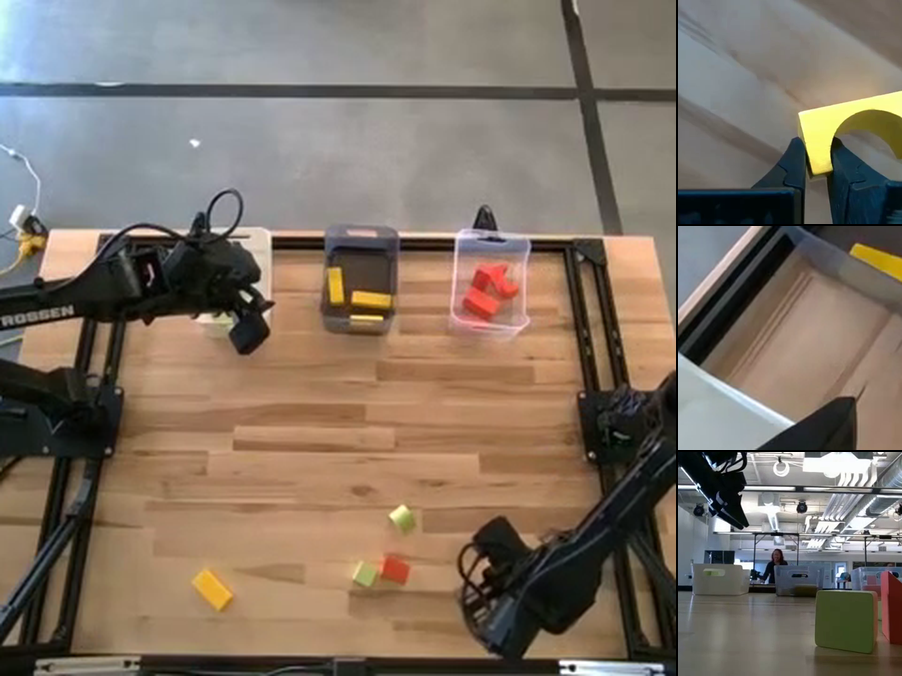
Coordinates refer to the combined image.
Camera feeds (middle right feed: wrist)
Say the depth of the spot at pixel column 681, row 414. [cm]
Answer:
33.0cm
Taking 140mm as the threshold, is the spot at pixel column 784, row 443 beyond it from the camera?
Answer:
No
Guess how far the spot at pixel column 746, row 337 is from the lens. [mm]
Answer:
347mm
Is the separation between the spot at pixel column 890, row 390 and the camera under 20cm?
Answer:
No
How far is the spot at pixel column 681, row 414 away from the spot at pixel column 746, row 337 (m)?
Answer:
0.064m
